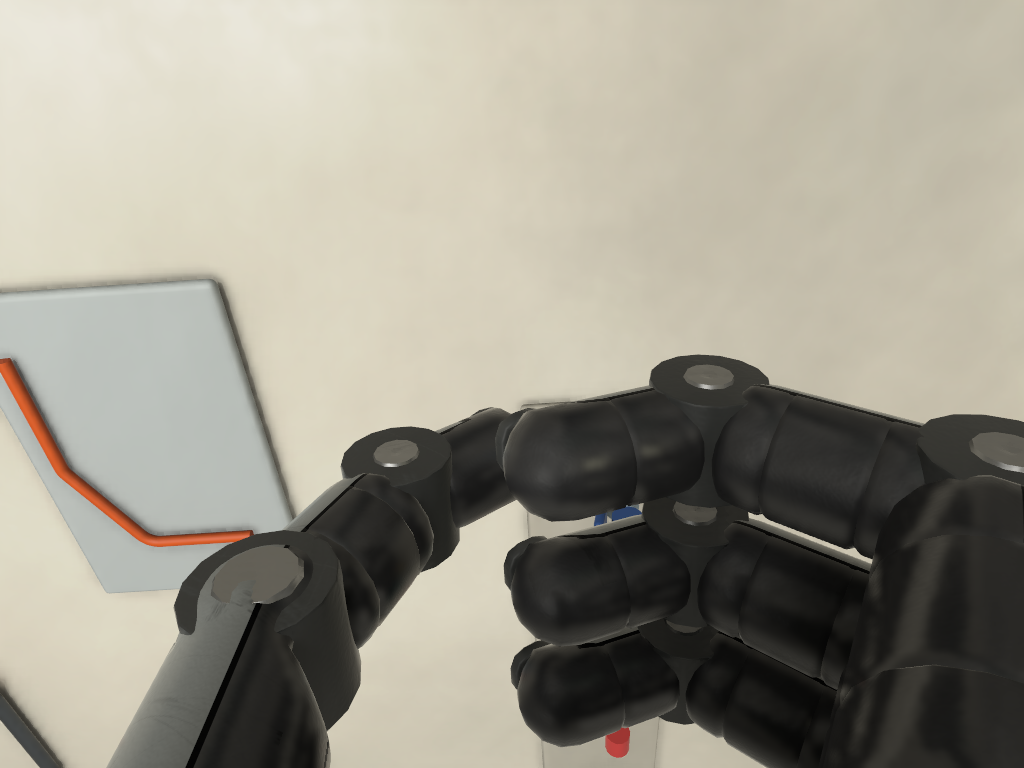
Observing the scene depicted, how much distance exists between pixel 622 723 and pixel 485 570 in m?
0.359

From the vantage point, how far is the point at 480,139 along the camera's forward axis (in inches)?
11.98

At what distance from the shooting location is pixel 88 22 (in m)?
0.275

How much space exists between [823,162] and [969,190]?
0.077 metres

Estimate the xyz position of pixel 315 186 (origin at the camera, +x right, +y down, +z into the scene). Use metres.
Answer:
(-0.094, -0.094, 0.313)

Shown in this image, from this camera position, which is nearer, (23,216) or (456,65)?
(456,65)

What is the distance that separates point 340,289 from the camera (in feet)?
1.121

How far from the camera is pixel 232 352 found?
0.351 m

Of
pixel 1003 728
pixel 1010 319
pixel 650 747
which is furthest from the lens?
pixel 650 747

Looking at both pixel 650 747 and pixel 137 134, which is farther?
pixel 650 747

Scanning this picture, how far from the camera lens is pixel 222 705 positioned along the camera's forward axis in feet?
0.231

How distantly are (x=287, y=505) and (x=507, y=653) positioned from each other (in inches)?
8.26

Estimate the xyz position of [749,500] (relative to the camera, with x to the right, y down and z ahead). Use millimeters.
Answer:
(30, 15, 84)

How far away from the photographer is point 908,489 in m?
0.071

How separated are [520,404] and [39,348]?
0.258 metres

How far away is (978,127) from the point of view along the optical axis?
1.009ft

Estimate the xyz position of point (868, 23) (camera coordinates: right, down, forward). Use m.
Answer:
(0.154, -0.155, 0.283)

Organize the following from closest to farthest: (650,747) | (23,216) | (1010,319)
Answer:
1. (23,216)
2. (1010,319)
3. (650,747)

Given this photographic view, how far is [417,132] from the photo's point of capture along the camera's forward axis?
0.302 m

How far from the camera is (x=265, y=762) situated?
6.8 centimetres

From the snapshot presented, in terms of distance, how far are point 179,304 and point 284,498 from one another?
13.7 centimetres

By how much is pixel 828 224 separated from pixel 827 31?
0.291 ft
